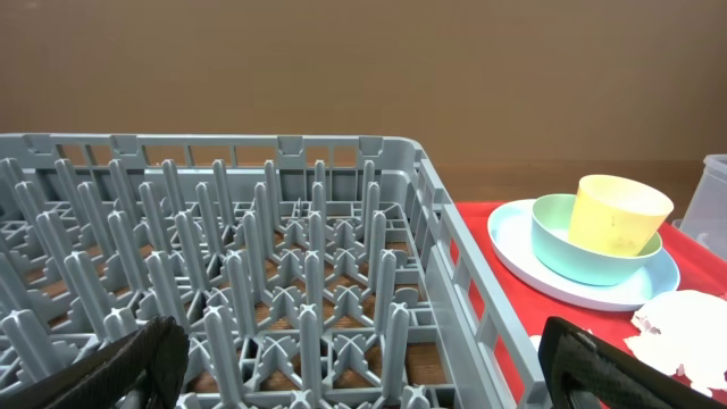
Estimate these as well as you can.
Between the surface at (291,368) and the surface at (545,63), what's closest to the camera?
=> the surface at (291,368)
Check whether the surface at (471,362) lies at a greater depth than the surface at (244,341). (Y/N)
=> N
Is the surface at (275,266) nearer to the camera than the surface at (515,235), or the other way round?
=> the surface at (275,266)
